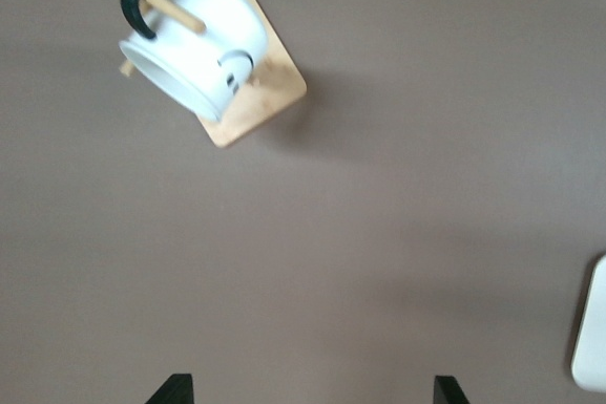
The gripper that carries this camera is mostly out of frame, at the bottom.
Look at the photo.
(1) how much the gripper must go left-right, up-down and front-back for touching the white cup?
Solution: 9.8 cm left, then 18.3 cm up, then 16.6 cm forward
